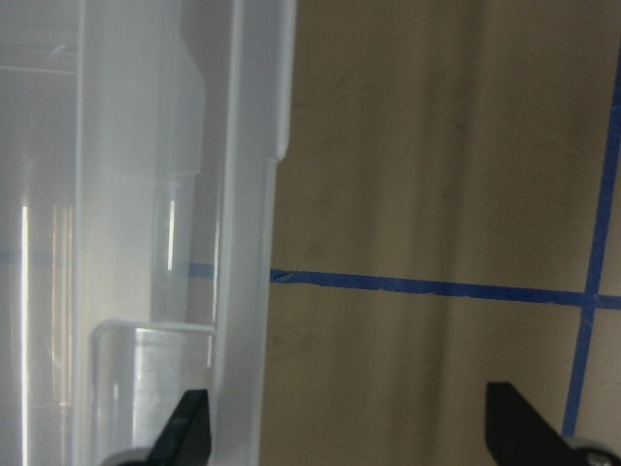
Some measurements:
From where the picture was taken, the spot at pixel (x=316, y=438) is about 33 cm away.
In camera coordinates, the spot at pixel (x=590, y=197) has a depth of 31 cm.
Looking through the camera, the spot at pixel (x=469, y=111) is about 31 cm away.
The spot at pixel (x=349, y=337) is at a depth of 33 cm.
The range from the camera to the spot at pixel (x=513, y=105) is 31 cm.
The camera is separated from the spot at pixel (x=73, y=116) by 30 cm.
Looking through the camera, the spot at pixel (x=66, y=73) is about 30 cm away.
